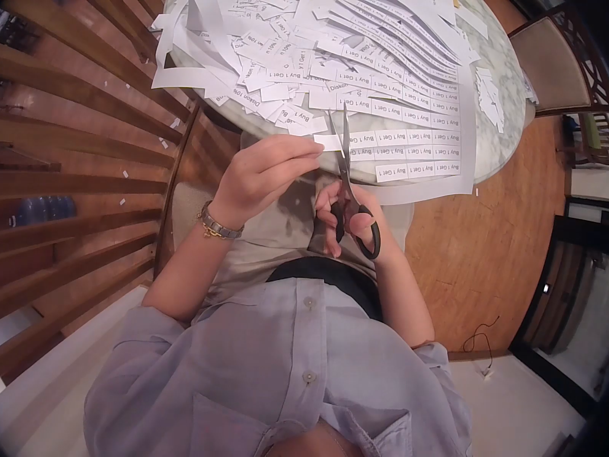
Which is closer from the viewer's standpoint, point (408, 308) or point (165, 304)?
point (165, 304)

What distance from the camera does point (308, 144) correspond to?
19.2 cm

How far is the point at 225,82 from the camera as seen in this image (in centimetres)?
20.9

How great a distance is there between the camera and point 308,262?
314mm

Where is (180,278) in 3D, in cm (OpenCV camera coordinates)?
(-13.5, 5.6, 22.8)

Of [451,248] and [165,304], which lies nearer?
[165,304]

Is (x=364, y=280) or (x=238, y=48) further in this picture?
(x=364, y=280)

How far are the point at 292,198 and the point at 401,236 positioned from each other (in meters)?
0.20

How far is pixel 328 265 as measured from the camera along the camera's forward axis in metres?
0.32

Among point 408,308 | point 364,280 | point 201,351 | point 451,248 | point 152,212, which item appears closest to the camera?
point 201,351

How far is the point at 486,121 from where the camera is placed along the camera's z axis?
0.24 meters

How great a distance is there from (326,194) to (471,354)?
5.578 ft

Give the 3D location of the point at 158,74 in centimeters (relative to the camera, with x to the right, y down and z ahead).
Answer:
(-18.6, -20.4, 21.2)

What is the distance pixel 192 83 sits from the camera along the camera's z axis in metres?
0.21

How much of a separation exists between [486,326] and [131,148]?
6.999ft

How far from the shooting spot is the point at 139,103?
86.0 cm

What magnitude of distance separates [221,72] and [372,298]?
366mm

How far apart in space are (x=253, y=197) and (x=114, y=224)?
0.63 m

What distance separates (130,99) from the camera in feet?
2.75

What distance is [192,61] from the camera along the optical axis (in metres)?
0.20

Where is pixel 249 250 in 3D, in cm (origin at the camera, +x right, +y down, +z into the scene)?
(-7.9, 3.2, 33.3)

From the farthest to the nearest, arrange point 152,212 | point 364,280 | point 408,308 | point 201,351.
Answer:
point 152,212 → point 364,280 → point 408,308 → point 201,351

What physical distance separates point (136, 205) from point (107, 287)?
57.1cm
